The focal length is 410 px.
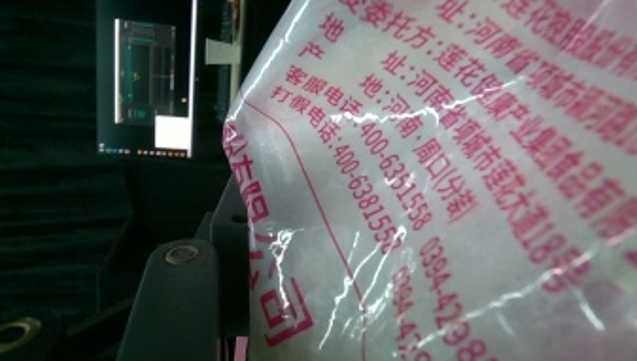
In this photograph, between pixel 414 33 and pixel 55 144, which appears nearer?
pixel 414 33

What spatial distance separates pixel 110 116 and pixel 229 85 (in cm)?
62.4

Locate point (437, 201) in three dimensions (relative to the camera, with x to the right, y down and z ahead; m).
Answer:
(0.022, 0.004, 0.075)

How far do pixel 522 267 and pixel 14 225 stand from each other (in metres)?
2.514

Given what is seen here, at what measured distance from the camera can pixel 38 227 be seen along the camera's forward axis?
2.049m

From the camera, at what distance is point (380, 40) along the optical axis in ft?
0.301

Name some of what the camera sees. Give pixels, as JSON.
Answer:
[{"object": "printed film", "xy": [498, 210]}]

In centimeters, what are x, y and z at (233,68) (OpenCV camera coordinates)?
(-29.9, -39.2, 144.8)

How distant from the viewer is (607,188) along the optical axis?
0.200 ft

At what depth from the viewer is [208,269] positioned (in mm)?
78

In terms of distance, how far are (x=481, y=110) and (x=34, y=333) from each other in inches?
3.37

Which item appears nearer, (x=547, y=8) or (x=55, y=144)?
(x=547, y=8)

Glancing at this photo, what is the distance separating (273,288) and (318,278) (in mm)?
11

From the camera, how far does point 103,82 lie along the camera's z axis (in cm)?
175.7

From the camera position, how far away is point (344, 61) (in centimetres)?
9.4

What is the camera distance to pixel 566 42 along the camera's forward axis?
0.249ft

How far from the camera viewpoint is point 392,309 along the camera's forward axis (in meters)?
0.072

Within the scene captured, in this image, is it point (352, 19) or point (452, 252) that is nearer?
point (452, 252)
